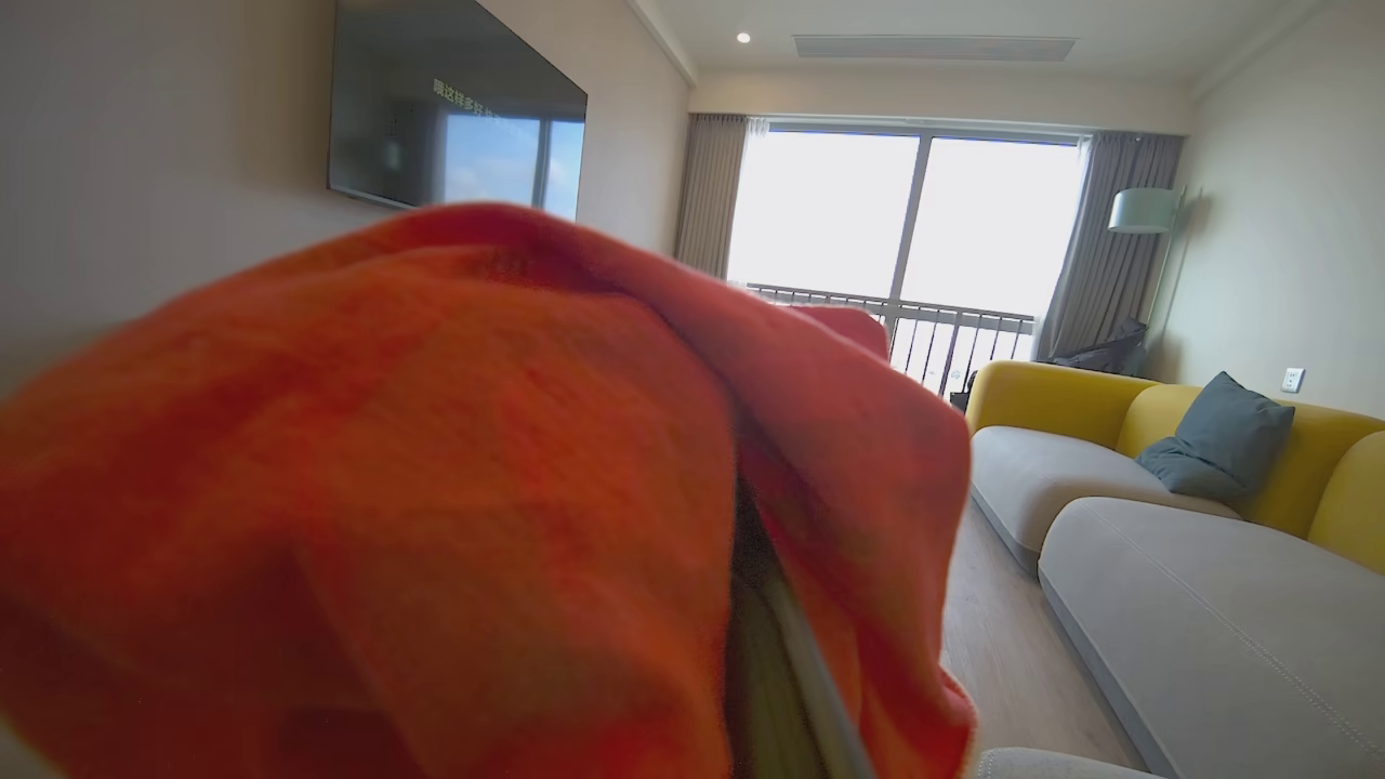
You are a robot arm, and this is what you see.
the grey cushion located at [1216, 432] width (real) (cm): 33
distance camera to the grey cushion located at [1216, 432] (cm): 147
